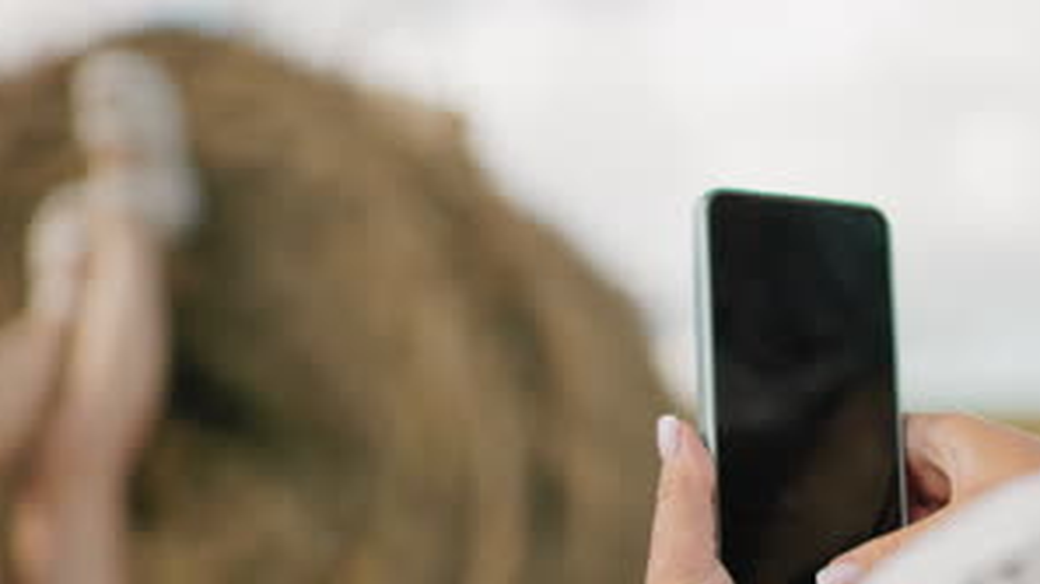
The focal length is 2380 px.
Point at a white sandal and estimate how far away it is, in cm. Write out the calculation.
Position in the image: (138, 141)
Endpoints: (99, 54), (176, 239)
Size in the image = √((176 - 99)² + (239 - 54)²) = 200 px
Physical size ≈ 22.3 cm
Distance from the camera = focal length × physical size / size in the image = 2380 × 22.3 / 200 = 265.4 cm
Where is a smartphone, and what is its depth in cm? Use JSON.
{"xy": [796, 396], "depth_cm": 76.9}
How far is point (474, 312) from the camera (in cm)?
309.5
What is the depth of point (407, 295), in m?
3.004
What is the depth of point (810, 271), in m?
0.790
